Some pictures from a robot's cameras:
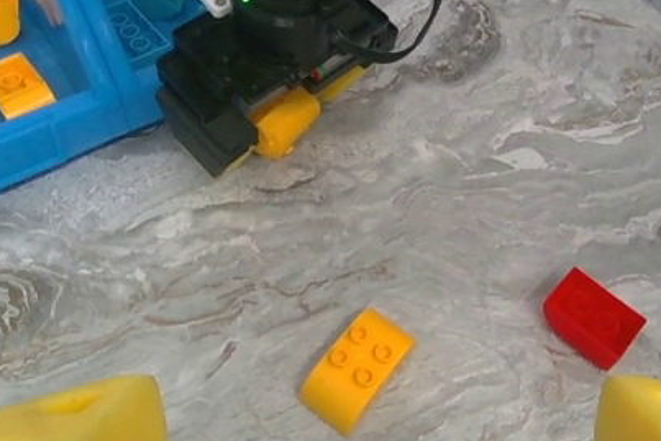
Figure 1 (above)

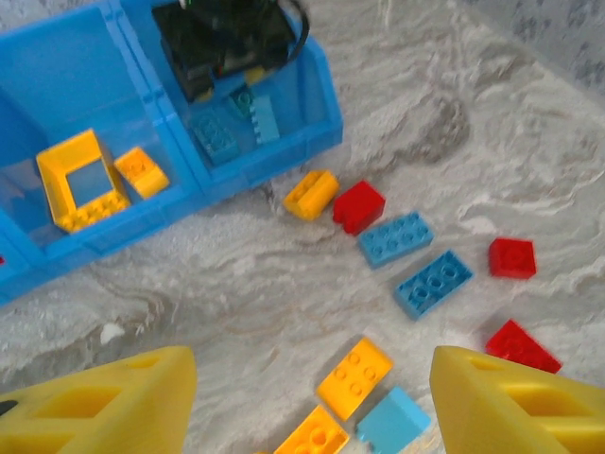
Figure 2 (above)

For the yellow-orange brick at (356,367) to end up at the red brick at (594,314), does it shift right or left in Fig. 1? right
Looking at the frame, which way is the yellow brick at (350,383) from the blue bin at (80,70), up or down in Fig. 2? down
